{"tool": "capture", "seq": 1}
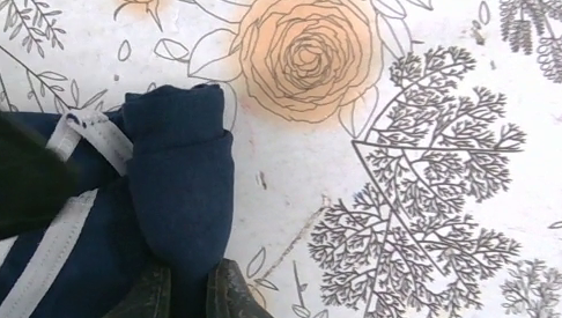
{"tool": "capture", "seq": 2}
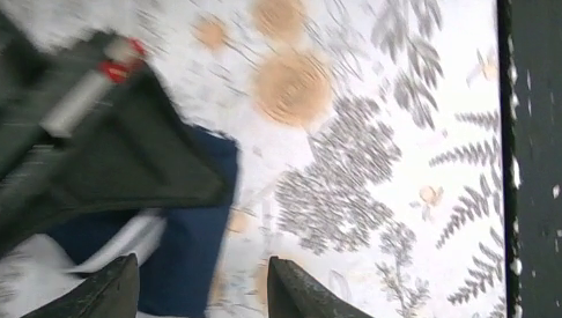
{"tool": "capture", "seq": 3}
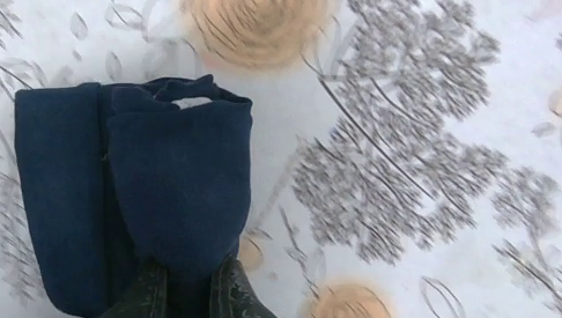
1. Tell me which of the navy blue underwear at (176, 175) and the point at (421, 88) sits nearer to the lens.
the navy blue underwear at (176, 175)
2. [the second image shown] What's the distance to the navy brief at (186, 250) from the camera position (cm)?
25 centimeters
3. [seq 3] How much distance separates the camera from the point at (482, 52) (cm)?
15 centimeters
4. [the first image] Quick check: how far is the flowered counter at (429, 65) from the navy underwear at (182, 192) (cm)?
8 centimeters
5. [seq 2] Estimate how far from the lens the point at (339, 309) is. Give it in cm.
10 centimeters
